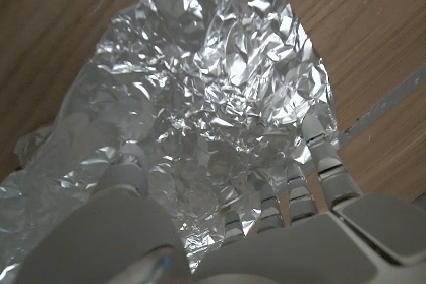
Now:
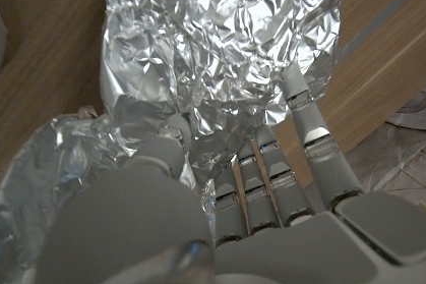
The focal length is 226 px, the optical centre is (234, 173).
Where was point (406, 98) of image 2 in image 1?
out of view
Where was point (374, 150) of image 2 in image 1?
out of view
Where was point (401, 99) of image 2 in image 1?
out of view
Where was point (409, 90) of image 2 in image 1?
out of view
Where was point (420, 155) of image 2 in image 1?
out of view
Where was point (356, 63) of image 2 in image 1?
out of view
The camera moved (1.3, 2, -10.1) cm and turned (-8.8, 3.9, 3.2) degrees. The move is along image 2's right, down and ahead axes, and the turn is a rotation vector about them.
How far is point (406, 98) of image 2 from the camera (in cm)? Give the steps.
Same point in image 1: out of view, so can't triangulate
Depth ≈ 48.9 cm
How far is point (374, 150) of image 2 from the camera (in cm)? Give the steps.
Same point in image 1: out of view, so can't triangulate
Depth ≈ 50.3 cm
